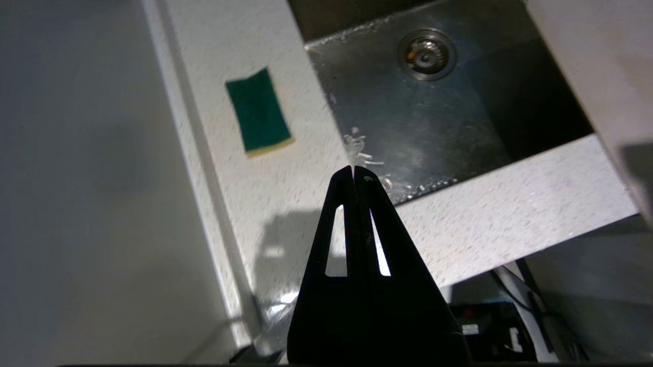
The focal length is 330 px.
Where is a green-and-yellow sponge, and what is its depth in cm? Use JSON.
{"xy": [258, 111], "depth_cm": 41.2}
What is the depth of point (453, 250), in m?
0.366
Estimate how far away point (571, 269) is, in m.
0.861
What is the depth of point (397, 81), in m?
0.659
